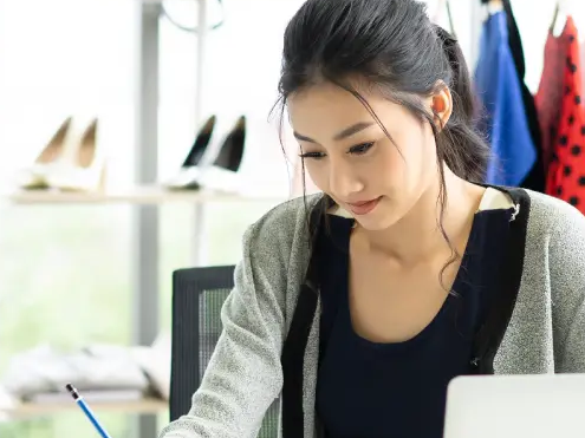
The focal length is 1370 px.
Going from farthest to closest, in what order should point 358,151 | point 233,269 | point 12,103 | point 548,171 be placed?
point 12,103
point 548,171
point 233,269
point 358,151

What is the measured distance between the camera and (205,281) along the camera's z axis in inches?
81.3

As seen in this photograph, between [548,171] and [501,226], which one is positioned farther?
[548,171]

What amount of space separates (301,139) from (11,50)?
206 cm

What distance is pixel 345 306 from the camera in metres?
1.82

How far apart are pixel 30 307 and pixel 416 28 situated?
2.24 metres

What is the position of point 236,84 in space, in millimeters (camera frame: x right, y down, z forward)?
(-143, -351, 3615)

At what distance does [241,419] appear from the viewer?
1711mm

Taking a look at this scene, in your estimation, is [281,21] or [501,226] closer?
[501,226]

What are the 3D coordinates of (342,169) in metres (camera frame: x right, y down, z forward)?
(0.06, -0.06, 1.62)

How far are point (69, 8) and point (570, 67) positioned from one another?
140cm

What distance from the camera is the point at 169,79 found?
3.58 metres

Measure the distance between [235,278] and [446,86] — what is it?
395 millimetres

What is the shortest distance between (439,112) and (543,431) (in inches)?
26.6

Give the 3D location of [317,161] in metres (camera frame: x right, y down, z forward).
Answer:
(0.03, -0.07, 1.63)

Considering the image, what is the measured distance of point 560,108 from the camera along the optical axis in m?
2.82

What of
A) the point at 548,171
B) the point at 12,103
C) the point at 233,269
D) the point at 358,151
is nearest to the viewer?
the point at 358,151

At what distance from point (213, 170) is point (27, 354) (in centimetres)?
60

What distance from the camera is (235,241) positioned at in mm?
3732

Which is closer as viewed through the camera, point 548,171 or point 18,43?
point 548,171

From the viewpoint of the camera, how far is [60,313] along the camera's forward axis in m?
3.75

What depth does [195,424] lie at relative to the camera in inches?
64.7

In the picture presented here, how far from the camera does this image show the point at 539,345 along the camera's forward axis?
1.72 m
